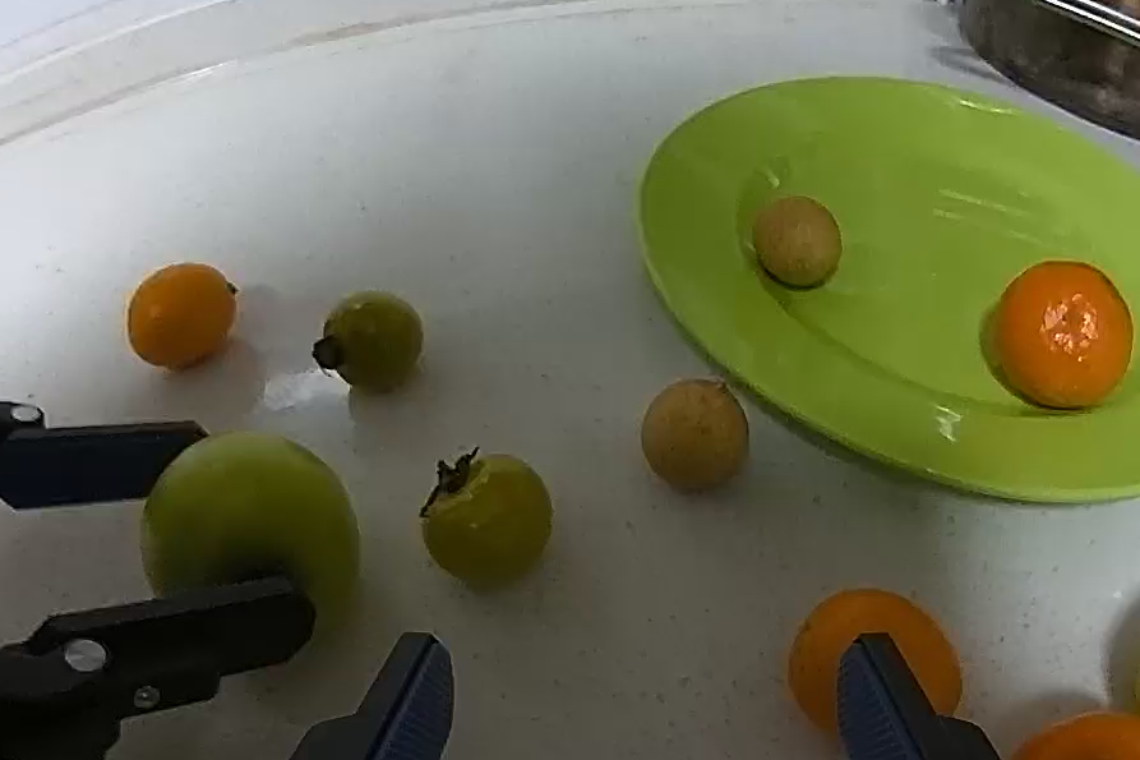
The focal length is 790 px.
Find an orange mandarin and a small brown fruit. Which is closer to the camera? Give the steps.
Orange mandarin: at (1065, 335), depth ≈ 18.7 cm
Small brown fruit: at (795, 242), depth ≈ 22.2 cm
Compare the depths: 18.7 < 22.2
Answer: orange mandarin
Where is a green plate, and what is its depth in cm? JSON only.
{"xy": [1120, 450], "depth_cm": 18.2}
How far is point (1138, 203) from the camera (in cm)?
26.3
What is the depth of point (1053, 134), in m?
0.290
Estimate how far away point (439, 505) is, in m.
0.166
